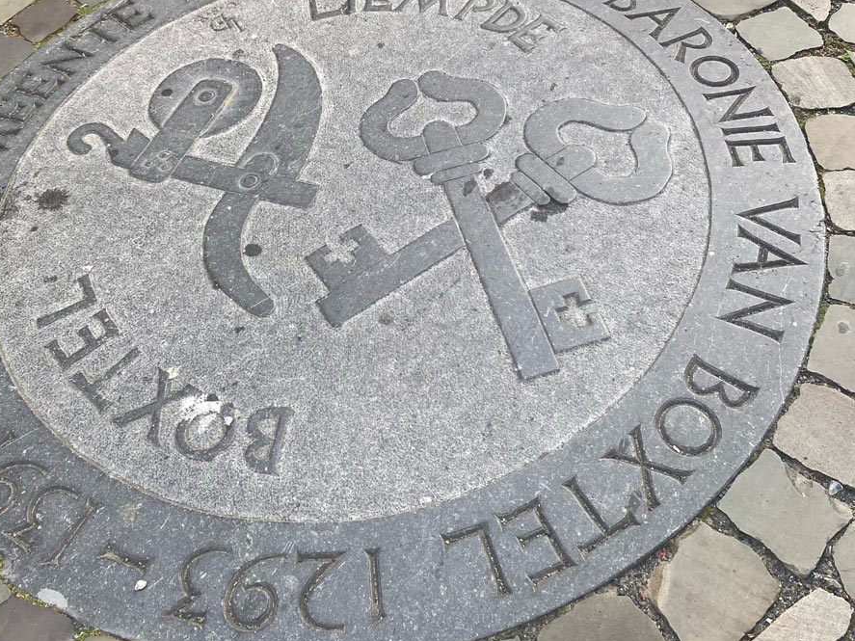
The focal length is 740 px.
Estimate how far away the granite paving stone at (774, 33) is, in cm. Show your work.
Edge pixels: (735, 26), (822, 44)
Physical span: about 34.7 cm
Apparent span = sqrt((822 - 735)^2 + (44 - 26)^2) = 89 px
Depth = focal length * physical span / apparent span = 740 * 34.7 / 89 = 288.5 cm
